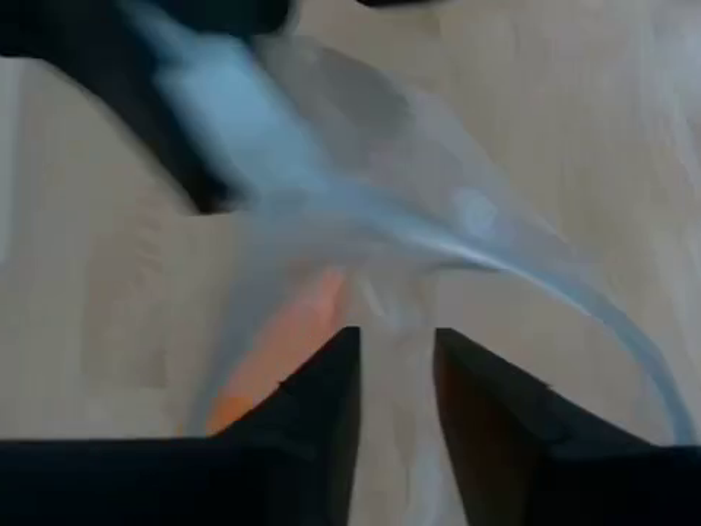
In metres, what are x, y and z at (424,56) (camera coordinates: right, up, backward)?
(0.044, 0.124, -0.284)

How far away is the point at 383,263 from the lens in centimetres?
25.0

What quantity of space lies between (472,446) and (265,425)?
3.7 centimetres

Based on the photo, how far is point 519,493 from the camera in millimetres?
63

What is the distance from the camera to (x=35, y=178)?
0.877 ft

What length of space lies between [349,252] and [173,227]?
9.7 cm

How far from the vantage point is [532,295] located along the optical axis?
244mm

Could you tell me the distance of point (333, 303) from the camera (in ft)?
0.81

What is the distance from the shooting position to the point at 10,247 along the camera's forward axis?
10.10 inches

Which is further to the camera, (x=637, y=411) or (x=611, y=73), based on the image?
(x=611, y=73)

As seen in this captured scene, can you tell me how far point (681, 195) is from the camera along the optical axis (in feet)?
0.85

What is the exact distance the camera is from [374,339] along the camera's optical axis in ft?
0.79

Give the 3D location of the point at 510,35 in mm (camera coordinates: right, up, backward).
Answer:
(97, 138, -287)

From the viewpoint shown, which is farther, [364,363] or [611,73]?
[611,73]

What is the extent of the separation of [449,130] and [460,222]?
0.06 m

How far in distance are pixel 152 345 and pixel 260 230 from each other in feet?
0.27

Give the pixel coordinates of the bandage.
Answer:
[295, 351]

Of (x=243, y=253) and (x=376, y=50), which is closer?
(x=243, y=253)
